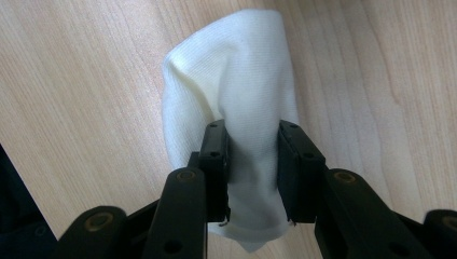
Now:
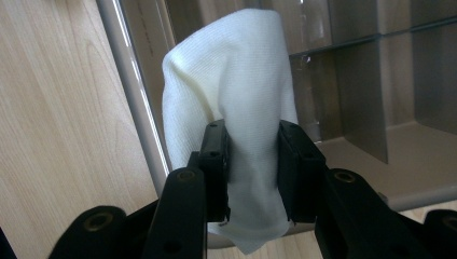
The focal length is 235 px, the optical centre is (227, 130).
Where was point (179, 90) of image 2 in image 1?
moved
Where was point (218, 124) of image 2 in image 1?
moved
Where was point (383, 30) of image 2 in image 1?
out of view
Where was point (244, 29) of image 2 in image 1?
moved
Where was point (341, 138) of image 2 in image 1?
out of view
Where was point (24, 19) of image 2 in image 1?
out of view
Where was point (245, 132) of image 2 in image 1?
moved
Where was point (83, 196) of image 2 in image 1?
[77, 61]
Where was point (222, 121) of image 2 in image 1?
moved
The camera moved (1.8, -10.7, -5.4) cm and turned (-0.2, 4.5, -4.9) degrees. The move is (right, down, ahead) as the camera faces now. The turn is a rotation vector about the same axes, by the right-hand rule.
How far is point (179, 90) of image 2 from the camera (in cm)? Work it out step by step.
Same point in image 1: it moved, so can't triangulate
Depth ≈ 10.0 cm
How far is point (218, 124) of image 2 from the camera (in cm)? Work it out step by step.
Same point in image 1: it moved, so can't triangulate
Depth ≈ 10.7 cm
